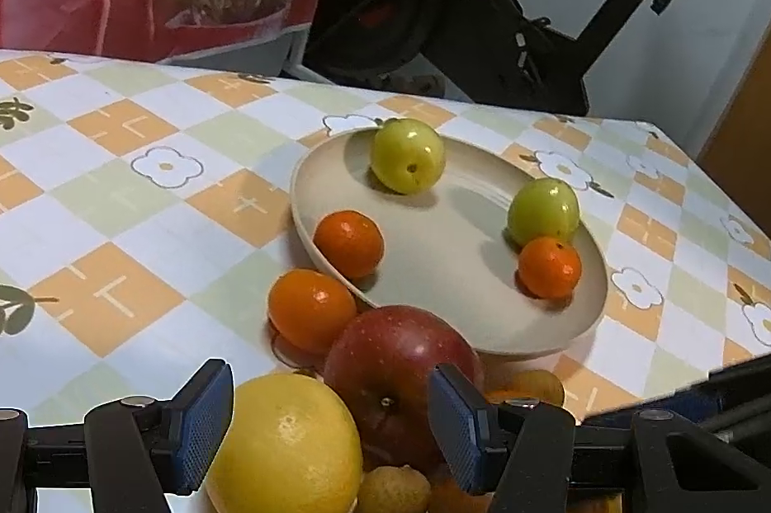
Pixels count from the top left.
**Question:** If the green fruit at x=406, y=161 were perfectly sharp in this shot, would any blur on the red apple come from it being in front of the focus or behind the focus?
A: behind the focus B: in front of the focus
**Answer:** B

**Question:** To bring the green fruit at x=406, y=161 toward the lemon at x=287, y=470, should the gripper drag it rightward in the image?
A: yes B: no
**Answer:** B

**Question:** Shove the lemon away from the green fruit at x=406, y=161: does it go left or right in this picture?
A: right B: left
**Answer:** B

